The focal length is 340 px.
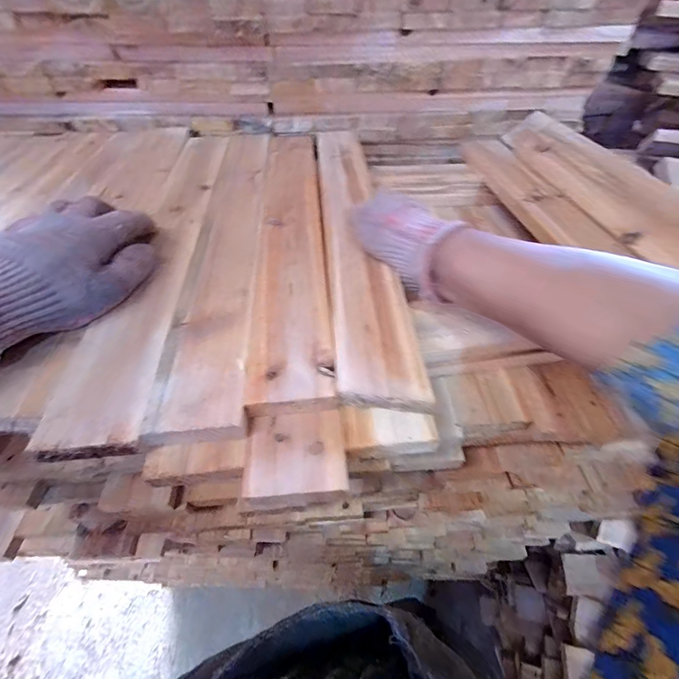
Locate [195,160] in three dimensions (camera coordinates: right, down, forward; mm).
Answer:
(-197, -245, 468)

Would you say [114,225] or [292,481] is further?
[114,225]

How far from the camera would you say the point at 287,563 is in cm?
77.1

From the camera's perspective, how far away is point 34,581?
1289 mm

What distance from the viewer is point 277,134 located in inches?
21.12

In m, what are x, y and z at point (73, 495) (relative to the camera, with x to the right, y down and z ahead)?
(-0.255, 0.150, 0.329)

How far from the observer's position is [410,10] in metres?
0.452

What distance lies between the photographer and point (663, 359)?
0.161 m

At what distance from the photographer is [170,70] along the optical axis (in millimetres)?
481

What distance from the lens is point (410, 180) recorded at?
0.498 m

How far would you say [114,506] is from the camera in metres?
0.311

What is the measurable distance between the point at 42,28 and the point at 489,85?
2.006 ft

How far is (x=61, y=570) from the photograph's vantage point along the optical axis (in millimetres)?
1321

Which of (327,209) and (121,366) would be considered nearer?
(121,366)

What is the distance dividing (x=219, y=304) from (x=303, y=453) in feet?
0.456

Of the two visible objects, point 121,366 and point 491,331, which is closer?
point 121,366

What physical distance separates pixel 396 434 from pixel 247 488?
96 mm

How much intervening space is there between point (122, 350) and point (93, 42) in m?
0.496

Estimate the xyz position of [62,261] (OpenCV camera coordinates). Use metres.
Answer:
(-0.188, -0.053, 0.232)

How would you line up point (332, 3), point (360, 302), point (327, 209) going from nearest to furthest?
point (360, 302) < point (327, 209) < point (332, 3)

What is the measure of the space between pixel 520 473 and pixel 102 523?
438 mm

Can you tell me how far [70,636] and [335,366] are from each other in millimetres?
1659

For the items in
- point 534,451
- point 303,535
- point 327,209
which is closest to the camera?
point 534,451
